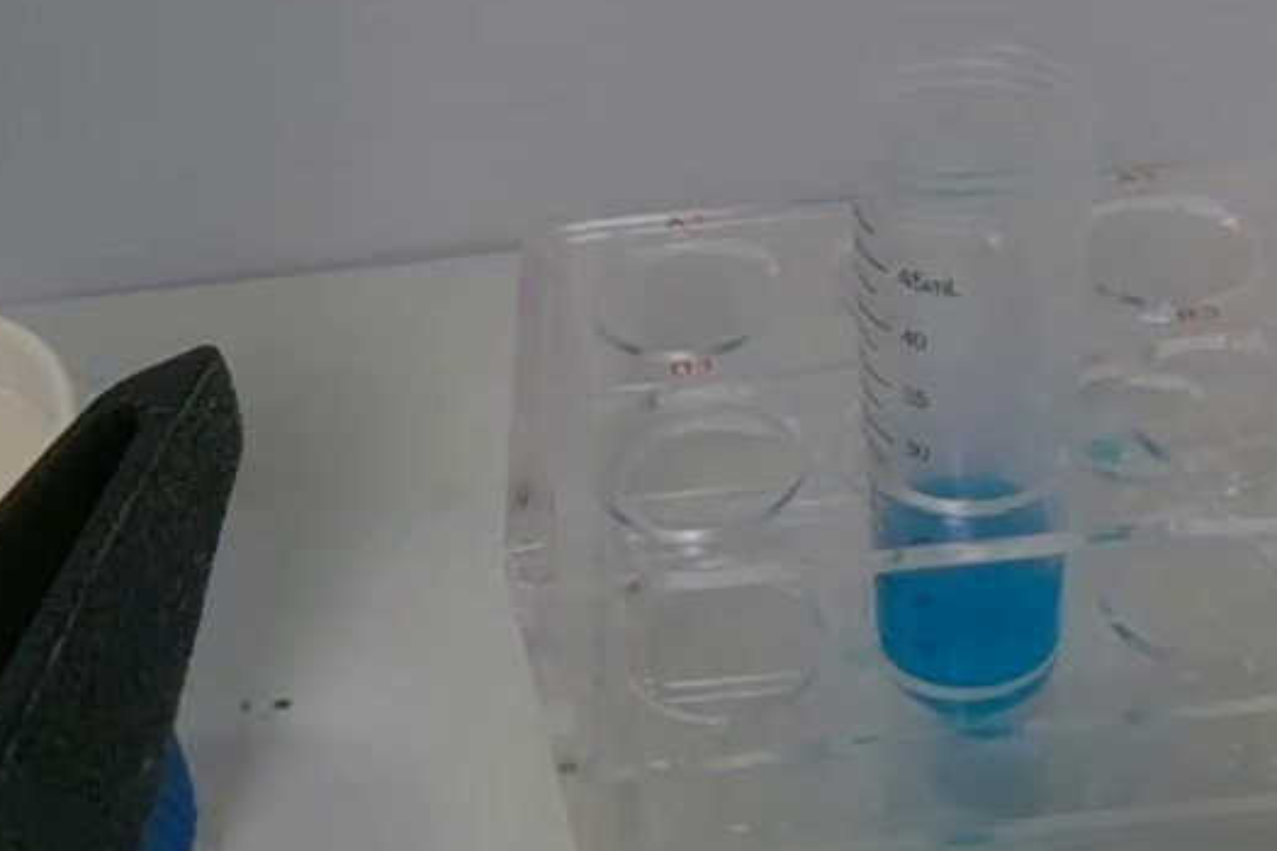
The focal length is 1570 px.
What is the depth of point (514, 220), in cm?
38.1
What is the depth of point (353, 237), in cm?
38.4
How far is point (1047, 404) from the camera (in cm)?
20.1
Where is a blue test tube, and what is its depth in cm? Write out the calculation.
Location: (969, 404)
Endpoints: (857, 386), (1073, 398)
Span in the image = √((1073 - 857)² + (398 - 386)²) = 216 px
Physical span ≈ 2.8 cm
Depth = focal length × physical span / span in the image = 1570 × 2.8 / 216 = 20.4 cm
